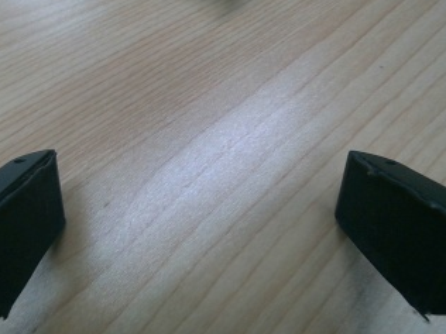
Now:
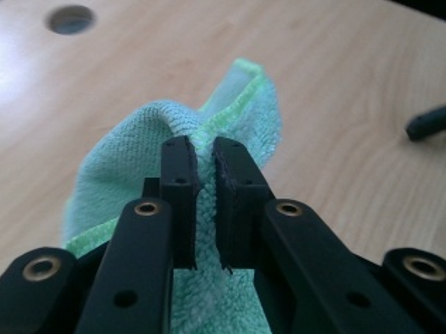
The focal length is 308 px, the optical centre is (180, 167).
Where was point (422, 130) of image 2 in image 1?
moved
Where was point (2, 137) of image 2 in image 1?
out of view
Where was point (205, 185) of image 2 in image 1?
moved
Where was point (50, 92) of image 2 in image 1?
out of view
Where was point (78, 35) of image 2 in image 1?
out of view
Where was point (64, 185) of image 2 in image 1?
out of view
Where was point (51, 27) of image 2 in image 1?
out of view
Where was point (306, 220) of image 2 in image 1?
on the gripper
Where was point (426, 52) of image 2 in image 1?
out of view
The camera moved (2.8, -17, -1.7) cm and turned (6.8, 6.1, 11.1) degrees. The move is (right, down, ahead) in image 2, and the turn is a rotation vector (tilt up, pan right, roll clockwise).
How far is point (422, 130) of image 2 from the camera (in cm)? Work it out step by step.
Match in image 1: it moved, so can't triangulate
Depth ≈ 23.5 cm
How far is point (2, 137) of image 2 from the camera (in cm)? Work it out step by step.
Match in image 1: out of view, so can't triangulate
Depth ≈ 23.7 cm
